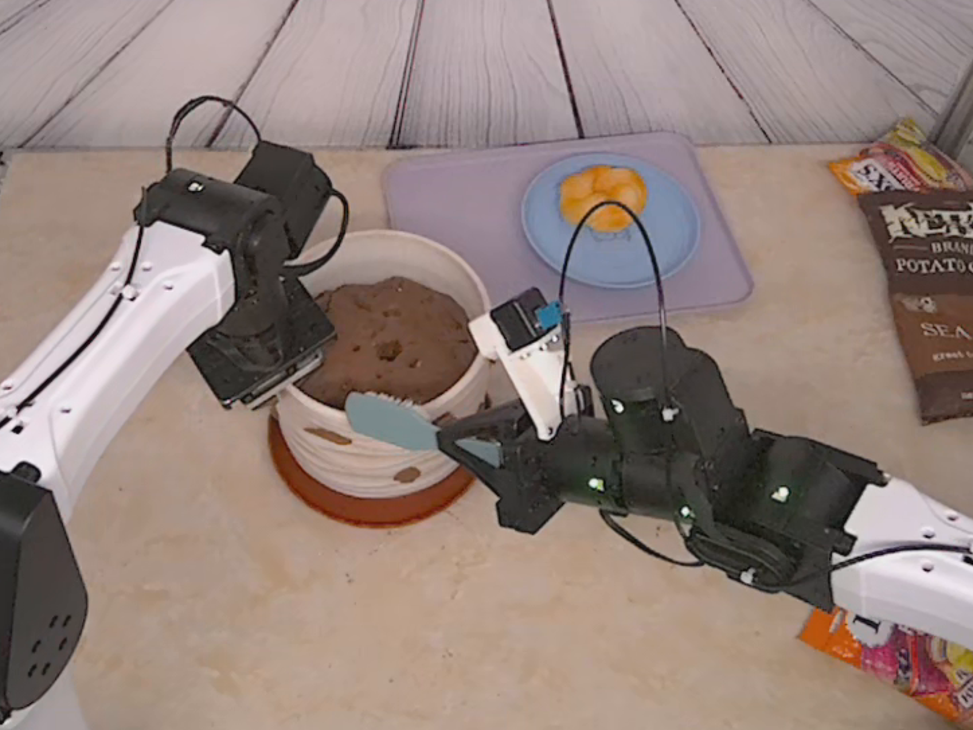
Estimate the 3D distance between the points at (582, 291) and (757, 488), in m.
0.512
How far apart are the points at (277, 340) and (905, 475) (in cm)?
62.9
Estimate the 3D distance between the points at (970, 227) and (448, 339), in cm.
60.5
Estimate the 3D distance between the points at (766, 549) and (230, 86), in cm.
83.7
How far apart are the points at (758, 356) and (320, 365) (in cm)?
51.0
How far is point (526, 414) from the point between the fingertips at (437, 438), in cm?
10.1
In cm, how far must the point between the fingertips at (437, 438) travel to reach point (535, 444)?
10.4
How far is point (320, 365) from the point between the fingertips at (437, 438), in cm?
10.9
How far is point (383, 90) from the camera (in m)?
1.205
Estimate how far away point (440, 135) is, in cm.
125.7
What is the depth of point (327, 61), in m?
1.165
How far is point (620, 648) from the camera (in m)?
0.858
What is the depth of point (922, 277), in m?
1.077
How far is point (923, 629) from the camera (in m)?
0.518
